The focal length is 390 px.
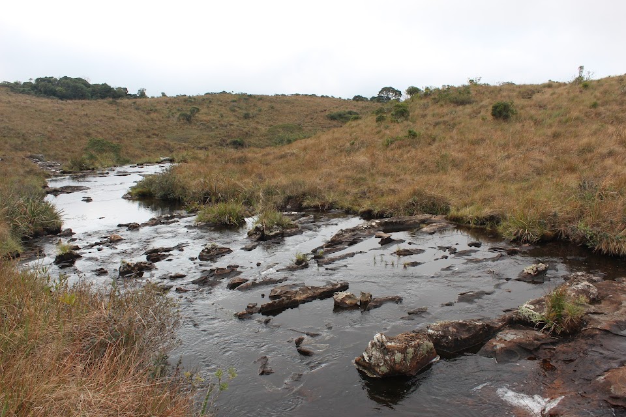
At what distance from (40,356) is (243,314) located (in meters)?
4.16

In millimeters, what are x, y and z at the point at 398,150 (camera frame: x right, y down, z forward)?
(5125, -3476, 23453)

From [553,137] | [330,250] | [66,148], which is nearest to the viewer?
[330,250]

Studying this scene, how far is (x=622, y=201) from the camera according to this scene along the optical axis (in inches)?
416

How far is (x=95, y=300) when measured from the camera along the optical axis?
5.43 metres

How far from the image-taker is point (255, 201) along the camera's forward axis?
18188mm

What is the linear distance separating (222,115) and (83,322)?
215 ft

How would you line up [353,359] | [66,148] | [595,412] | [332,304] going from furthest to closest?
[66,148] → [332,304] → [353,359] → [595,412]

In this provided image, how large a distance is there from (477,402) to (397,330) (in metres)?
1.91

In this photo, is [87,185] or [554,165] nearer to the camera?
[554,165]

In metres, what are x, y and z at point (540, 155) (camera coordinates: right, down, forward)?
(10.56, -2.46, 18.05)

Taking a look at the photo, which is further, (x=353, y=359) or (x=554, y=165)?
(x=554, y=165)

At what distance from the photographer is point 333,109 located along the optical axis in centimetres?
6925

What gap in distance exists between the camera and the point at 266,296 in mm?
8539

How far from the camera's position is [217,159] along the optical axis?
30266 millimetres

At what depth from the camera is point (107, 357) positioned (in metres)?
4.26

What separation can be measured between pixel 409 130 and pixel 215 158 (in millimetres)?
15217

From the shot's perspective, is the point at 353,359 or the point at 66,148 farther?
the point at 66,148

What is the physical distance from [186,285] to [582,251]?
33.0 ft

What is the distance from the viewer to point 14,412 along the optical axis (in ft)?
9.23

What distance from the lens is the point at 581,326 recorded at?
6215mm

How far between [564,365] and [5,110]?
6710cm

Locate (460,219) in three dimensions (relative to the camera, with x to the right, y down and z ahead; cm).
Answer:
(522, 40, 1377)
